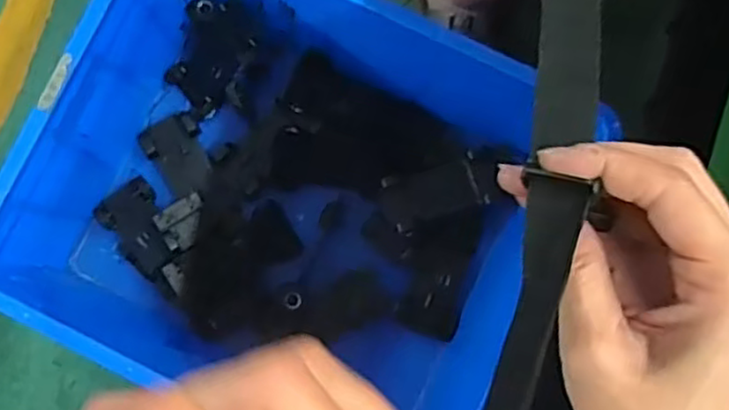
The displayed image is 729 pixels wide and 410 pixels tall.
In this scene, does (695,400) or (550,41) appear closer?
(695,400)

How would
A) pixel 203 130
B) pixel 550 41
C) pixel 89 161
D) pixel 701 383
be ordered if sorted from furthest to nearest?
pixel 203 130 → pixel 89 161 → pixel 550 41 → pixel 701 383

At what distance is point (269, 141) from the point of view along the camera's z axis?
102.1 cm

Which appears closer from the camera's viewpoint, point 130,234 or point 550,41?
point 550,41

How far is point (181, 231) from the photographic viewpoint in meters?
0.971

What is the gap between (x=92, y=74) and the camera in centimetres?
81.7

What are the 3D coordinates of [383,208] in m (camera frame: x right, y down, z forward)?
(0.025, 0.004, 1.031)

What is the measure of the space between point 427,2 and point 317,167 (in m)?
0.292

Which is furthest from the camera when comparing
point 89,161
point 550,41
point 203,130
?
point 203,130

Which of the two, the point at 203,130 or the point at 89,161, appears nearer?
the point at 89,161

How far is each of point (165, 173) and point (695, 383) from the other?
34.16 inches

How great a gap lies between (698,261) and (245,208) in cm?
82.1

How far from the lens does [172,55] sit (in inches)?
40.35

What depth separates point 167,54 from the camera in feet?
3.331

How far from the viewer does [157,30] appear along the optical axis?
952 mm

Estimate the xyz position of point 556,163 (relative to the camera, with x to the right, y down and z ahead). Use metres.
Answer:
(0.071, -0.016, 0.269)

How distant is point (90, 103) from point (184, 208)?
207 mm

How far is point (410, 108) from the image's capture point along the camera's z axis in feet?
3.295

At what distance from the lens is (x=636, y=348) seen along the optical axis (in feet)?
0.840

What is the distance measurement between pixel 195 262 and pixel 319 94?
298 mm

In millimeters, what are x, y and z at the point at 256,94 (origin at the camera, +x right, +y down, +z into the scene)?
(-162, -163, 1024)

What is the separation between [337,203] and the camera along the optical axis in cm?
101.3

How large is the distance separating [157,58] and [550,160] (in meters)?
0.840
